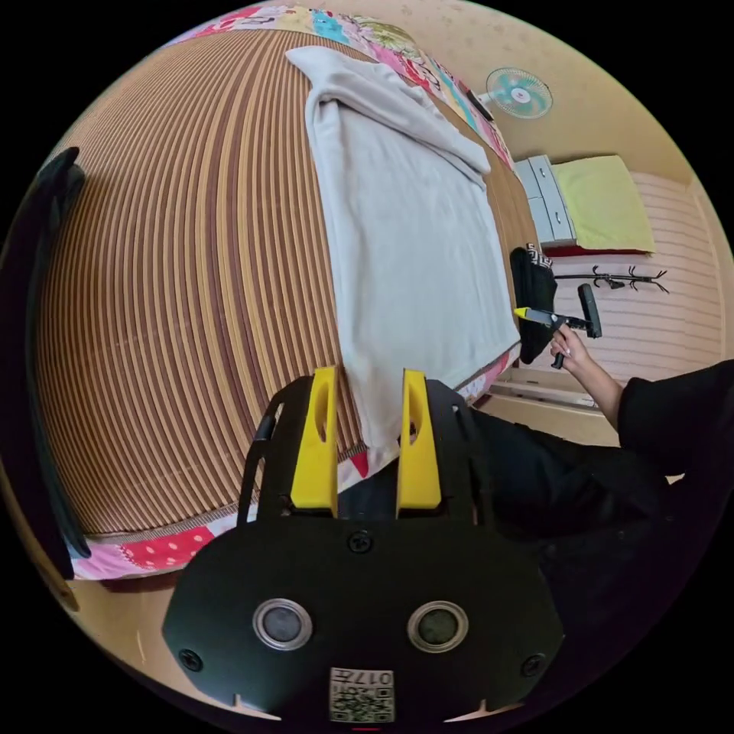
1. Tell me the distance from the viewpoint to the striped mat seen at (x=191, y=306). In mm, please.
approx. 97 millimetres
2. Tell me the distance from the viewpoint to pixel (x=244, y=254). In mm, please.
approx. 112 millimetres
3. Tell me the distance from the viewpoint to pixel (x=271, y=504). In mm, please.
approx. 58 millimetres
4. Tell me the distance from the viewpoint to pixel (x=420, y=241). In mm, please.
approx. 207 millimetres
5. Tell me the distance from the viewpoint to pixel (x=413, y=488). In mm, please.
approx. 65 millimetres
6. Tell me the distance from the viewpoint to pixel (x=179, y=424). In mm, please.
approx. 97 millimetres
